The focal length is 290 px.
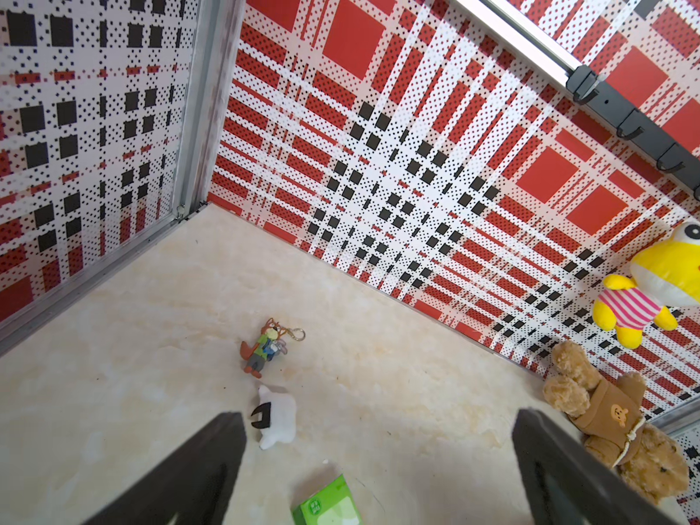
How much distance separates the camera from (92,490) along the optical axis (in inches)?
10.38

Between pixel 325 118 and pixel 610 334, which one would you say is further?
pixel 610 334

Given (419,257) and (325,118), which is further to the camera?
(419,257)

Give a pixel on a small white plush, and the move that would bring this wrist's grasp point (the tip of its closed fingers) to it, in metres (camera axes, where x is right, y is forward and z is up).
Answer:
(277, 421), offset (-0.087, 0.239, -0.113)

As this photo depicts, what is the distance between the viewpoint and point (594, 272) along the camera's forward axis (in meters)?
0.545

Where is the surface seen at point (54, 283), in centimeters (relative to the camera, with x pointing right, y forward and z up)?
(-36.4, 40.2, -2.4)

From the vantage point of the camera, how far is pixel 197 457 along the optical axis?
80 millimetres

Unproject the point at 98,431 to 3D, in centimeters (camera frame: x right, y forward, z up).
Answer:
(-22.6, 29.1, -14.3)

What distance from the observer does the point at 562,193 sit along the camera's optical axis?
47.6 centimetres

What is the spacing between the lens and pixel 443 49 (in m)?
0.400

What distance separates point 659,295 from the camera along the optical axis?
0.435 metres

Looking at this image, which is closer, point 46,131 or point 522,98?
point 46,131

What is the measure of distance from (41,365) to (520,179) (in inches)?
25.49

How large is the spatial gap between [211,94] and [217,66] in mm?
38

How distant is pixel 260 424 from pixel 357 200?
14.77 inches

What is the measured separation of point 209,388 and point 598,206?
645mm

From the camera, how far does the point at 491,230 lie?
54.2 centimetres

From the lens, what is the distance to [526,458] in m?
0.085

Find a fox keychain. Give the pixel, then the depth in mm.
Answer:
(267, 347), 398 mm
